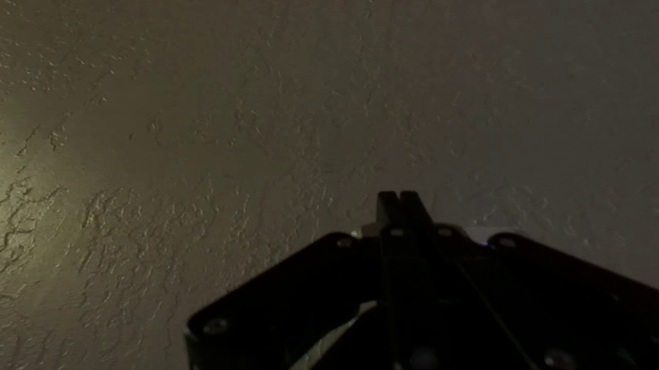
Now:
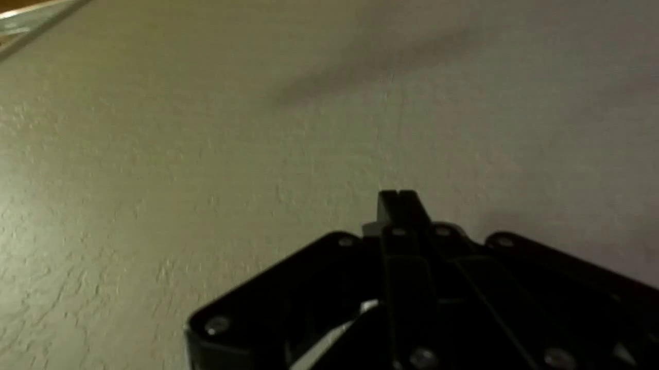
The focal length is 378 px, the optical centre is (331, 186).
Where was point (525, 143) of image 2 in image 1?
[547, 57]
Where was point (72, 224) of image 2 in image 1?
out of view
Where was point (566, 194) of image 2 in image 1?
[598, 121]
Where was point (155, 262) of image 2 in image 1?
[81, 206]
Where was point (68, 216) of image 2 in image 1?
out of view
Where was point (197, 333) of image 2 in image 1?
on the gripper
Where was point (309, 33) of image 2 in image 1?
out of view
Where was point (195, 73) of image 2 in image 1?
out of view
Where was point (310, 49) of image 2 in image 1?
out of view
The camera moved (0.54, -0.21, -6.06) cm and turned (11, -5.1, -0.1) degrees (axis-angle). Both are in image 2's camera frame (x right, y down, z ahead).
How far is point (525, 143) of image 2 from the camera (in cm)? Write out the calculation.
Match in image 1: (547, 57)
Lens distortion: small
Corrected for the turn = (547, 57) rotated by (-11, 5.1, 0.1) degrees = (583, 130)
Parallax in x = 583 − 525 = 58 px
Pixels from centre = 583 − 331 = 252 px
Depth = (focal length × move right − pixels from centre × move ahead) / parallax = (378 × 0.54 − 252 × (-6.06)) / 58 = (204.12 − (-1527.12)) / 58 = 1731.24 / 58 = 29.8 cm
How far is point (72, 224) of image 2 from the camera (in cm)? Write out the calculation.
Match in image 1: out of view, so can't triangulate
Estimated depth ≈ 37.6 cm
